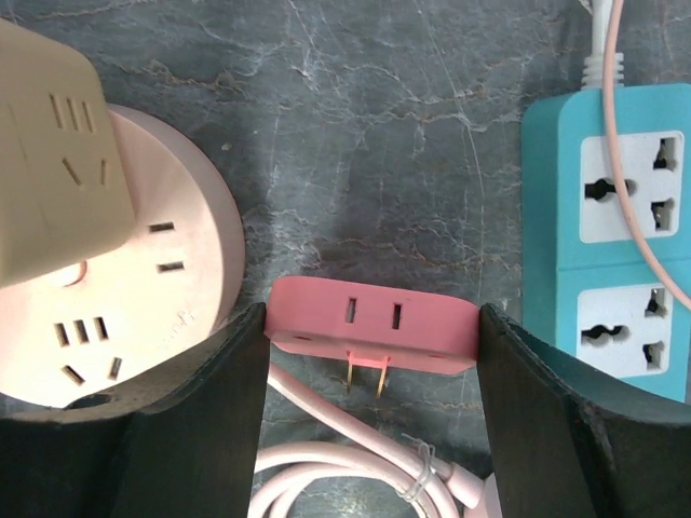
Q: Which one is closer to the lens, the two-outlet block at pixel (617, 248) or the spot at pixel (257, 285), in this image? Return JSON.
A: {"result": "two-outlet block at pixel (617, 248)"}
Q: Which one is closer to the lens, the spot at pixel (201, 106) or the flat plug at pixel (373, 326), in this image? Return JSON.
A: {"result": "flat plug at pixel (373, 326)"}
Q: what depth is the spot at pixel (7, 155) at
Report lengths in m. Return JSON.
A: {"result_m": 0.096}
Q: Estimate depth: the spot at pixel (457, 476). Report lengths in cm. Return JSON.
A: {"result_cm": 8.3}
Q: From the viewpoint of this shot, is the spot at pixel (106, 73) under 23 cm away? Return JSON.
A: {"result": true}
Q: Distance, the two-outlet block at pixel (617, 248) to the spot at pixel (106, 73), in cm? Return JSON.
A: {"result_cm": 18.1}
